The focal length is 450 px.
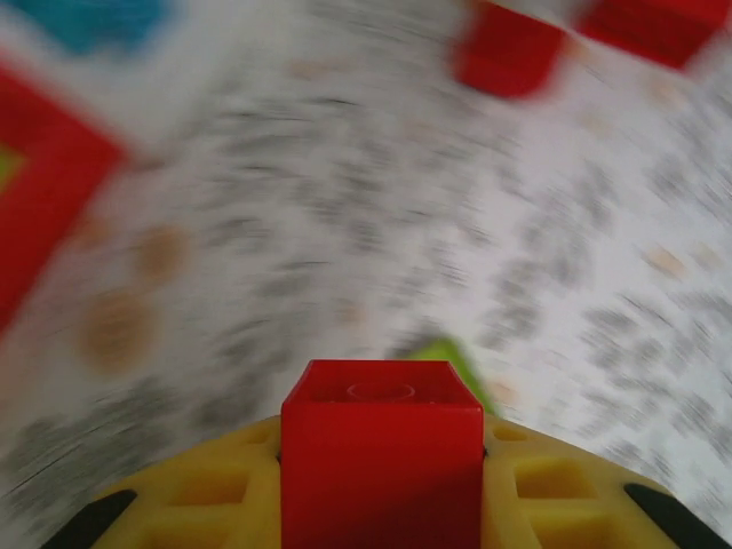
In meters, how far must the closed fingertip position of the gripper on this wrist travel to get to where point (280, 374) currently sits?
0.117

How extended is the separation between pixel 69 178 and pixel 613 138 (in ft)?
0.827

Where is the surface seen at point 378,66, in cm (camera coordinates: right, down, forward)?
(0.4, -10.9, 23.2)

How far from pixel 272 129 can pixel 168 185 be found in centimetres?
6.0

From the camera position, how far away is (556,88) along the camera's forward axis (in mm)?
225

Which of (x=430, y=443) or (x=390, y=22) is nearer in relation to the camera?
(x=430, y=443)

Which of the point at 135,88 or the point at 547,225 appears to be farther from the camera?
the point at 135,88

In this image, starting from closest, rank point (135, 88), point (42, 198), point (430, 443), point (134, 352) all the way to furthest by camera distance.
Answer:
point (430, 443) → point (42, 198) → point (134, 352) → point (135, 88)

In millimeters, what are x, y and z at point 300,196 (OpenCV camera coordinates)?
(-34, -39, 220)

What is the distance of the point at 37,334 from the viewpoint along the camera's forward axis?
0.693ft

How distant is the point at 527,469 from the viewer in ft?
0.227

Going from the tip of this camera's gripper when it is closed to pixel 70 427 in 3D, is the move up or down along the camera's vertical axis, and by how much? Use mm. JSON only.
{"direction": "down", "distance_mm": 35}

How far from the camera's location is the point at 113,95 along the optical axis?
0.235 m

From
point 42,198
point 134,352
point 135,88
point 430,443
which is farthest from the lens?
point 135,88

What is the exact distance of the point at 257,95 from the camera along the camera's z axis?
0.232 m

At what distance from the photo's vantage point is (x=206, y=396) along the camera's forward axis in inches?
7.95

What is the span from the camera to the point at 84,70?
23.9cm

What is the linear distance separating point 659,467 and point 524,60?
0.620 feet

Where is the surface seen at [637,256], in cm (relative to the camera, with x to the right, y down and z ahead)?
(12.5, -0.9, 20.6)

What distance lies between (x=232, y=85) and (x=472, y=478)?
230mm

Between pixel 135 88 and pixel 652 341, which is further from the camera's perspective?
pixel 135 88

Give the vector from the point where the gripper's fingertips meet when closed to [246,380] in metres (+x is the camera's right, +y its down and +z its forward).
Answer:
(-0.058, 0.013, 0.109)

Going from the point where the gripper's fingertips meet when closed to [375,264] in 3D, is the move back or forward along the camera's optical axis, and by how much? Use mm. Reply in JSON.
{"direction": "forward", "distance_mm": 117}

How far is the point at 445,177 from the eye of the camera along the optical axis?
0.716 ft

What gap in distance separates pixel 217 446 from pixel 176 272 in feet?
0.514

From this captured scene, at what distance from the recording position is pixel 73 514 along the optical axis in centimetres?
19.4

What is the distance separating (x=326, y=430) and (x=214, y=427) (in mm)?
152
